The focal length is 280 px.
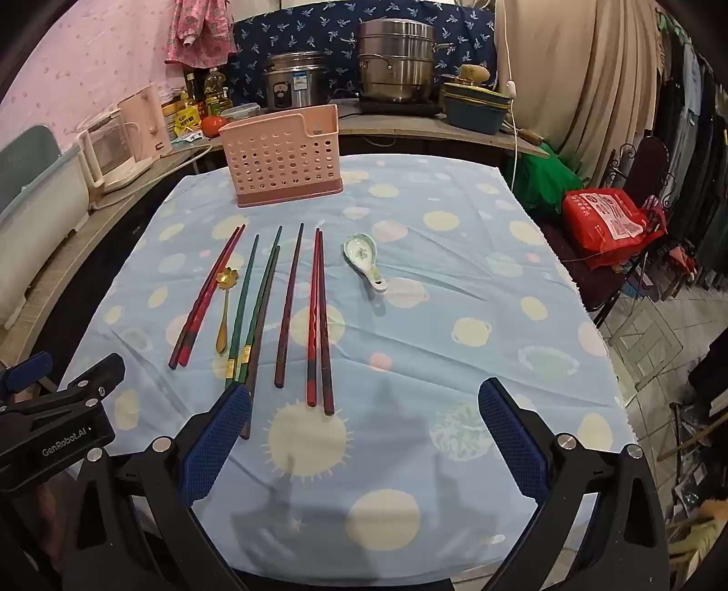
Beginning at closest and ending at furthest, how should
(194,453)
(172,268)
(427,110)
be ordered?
(194,453) < (172,268) < (427,110)

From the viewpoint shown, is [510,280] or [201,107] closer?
[510,280]

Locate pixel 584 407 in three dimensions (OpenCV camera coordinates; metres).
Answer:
(0.207, 0.096, 0.194)

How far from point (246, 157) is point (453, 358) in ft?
1.341

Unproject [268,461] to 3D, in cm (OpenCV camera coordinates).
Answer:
(-7.4, 11.8, 18.1)

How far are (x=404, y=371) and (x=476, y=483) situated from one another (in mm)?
112

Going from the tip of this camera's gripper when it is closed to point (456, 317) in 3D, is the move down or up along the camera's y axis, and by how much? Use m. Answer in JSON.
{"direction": "up", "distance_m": 0.025}

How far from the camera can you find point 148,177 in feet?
1.565

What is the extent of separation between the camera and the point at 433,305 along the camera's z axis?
0.279 m

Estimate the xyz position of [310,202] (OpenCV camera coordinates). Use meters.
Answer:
(-0.088, -0.166, 0.426)

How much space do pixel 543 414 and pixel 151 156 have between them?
1011 mm

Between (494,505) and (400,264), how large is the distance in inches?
10.31

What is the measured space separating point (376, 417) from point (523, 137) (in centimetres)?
99.9

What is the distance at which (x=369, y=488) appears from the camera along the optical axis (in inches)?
6.68

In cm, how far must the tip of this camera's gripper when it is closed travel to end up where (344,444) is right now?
9.4

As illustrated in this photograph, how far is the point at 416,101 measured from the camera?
774 millimetres

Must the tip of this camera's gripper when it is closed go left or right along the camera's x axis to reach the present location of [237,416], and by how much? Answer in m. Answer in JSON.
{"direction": "left", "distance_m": 0.051}

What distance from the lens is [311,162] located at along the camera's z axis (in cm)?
39.8

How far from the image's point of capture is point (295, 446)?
190 mm

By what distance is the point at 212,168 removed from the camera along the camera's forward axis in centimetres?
80.9

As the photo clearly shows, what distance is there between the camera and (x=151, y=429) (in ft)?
0.612

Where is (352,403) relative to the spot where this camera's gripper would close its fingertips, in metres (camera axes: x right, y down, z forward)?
(-0.011, 0.041, 0.085)

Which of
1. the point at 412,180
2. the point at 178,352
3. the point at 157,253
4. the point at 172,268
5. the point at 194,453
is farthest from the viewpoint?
the point at 412,180

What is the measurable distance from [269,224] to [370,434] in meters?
0.324

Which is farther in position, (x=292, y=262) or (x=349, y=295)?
(x=292, y=262)

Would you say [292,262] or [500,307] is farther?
[292,262]

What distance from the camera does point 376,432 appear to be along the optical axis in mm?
198
